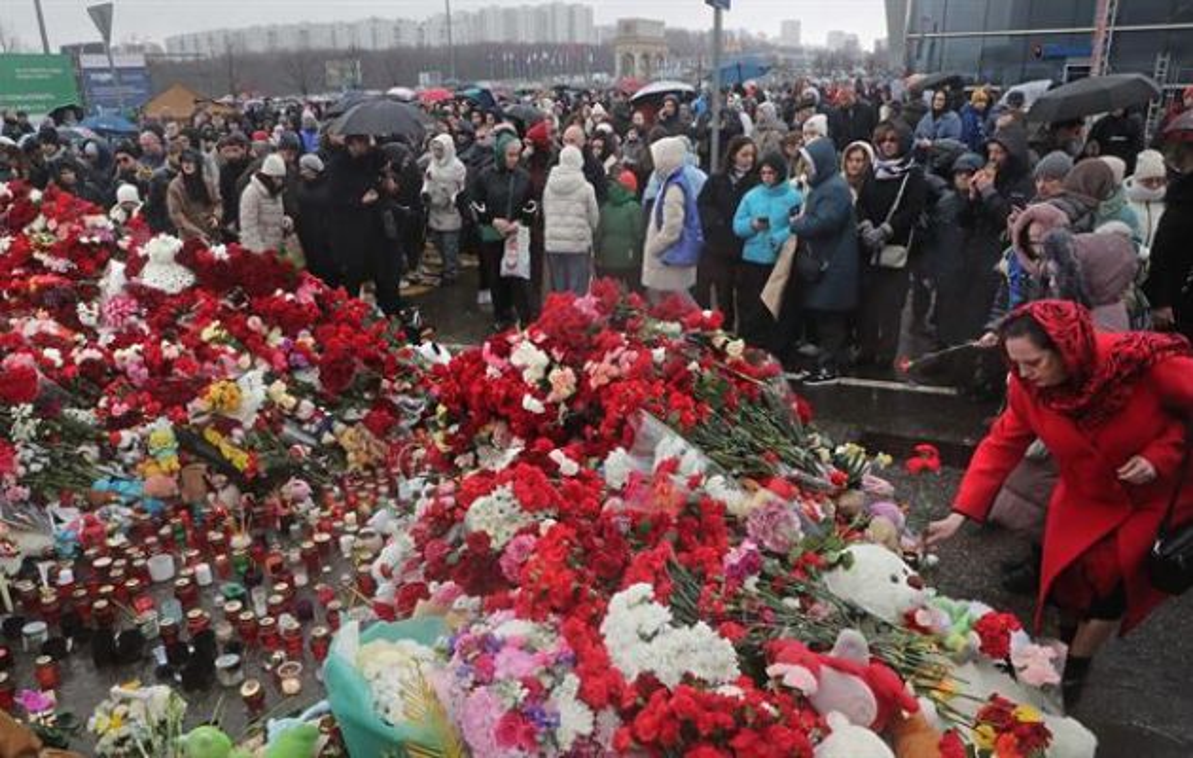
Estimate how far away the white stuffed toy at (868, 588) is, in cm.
271.7
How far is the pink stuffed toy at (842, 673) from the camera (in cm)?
224.2
